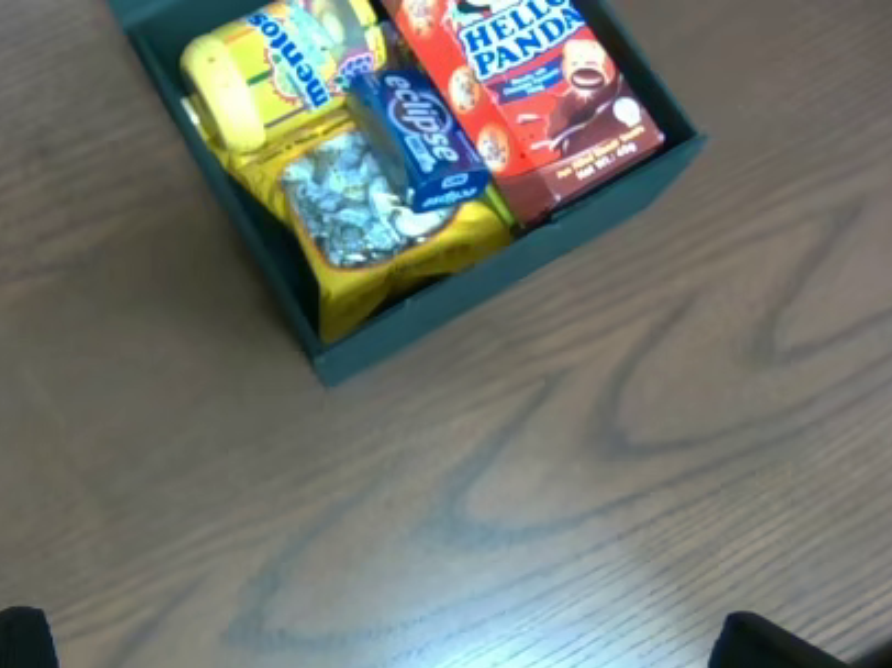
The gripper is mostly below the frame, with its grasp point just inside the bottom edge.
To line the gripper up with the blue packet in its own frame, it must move 0.8 inches up.
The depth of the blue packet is 12.8 inches.
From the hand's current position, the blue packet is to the right.
